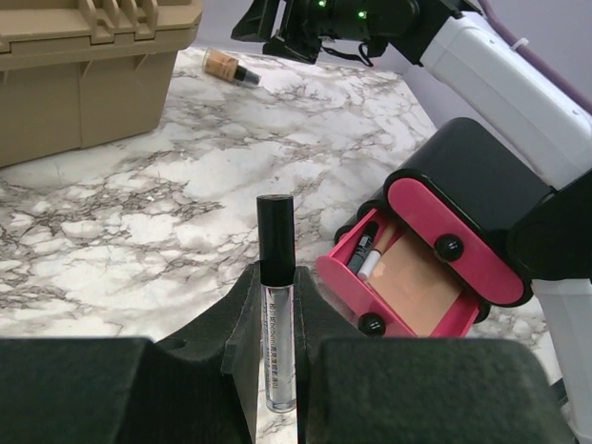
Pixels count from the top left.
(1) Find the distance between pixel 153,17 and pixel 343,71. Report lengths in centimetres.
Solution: 54.7 cm
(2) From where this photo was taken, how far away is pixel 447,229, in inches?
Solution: 15.8 in
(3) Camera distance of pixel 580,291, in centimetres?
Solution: 33.7 cm
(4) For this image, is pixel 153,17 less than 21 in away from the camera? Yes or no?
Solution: yes
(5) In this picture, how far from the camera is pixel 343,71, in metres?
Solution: 0.811 m
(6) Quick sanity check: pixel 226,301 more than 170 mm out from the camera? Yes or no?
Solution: no
